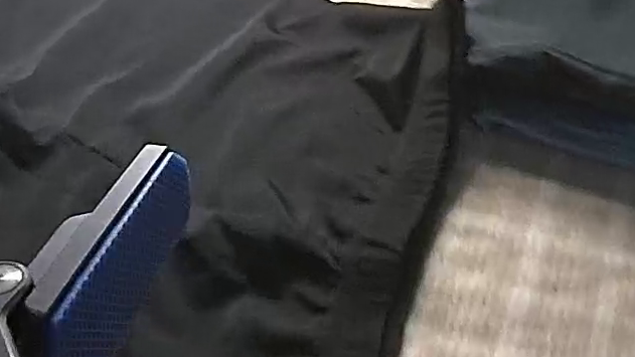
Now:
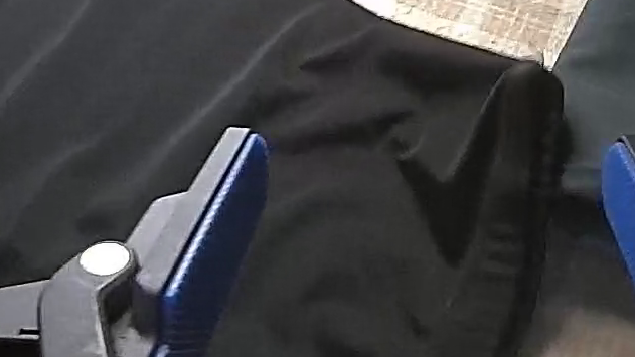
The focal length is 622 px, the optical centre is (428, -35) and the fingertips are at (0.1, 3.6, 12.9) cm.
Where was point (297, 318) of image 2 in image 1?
[294, 167]
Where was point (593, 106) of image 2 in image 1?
[485, 30]
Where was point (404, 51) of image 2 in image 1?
[356, 14]
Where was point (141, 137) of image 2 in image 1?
[166, 69]
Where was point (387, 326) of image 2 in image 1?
[360, 167]
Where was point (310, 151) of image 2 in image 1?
[291, 75]
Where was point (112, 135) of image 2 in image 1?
[141, 68]
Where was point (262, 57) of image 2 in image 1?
[253, 22]
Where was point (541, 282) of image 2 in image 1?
[459, 144]
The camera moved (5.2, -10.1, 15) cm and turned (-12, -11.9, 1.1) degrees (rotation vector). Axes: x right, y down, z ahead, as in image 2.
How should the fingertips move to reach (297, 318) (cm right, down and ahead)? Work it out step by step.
Match in image 1: (294, 167)
Lens distortion: too large to triangulate
Estimated depth ≈ 22.1 cm
Right of the camera ≈ -5.4 cm
Down from the camera ≈ 14.5 cm
From the fingertips = (right, down, depth) - fingertips = (-5.4, 14.5, 22.1) - (0.1, 3.6, 12.9) = (-5.5, 10.9, 9.2) cm
Between the fingers? no
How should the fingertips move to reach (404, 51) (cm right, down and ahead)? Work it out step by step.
Match in image 1: (356, 14)
Lens distortion: small
Without the rotation = (356, 14) rotated by (12, 11.9, -1.1) degrees = (486, -117)
Disparity in y = -117 - 51 = -168 px
Pixels from centre = -117 - (-35) = -82 px
Depth = (focal length · move down - pixels from centre · move ahead) / disparity = (622 · (-10.1) - (-82) · 15) / (-168) = (-6282.2 - (-1230)) / (-168) = -5052.2 / (-168) = 30.1 cm
Right of the camera = (x - centre x) · depth / focal length = (404 - 428) · 30.1 / 622 = -1.2 cm
Down from the camera = (y - centre y) · depth / focal length = (51 - (-35)) · 30.1 / 622 = 4.2 cm
From the fingertips = (right, down, depth) - fingertips = (-1.2, 4.2, 30.1) - (0.1, 3.6, 12.9) = (-1.3, 0.6, 17.2) cm
Between the fingers? no
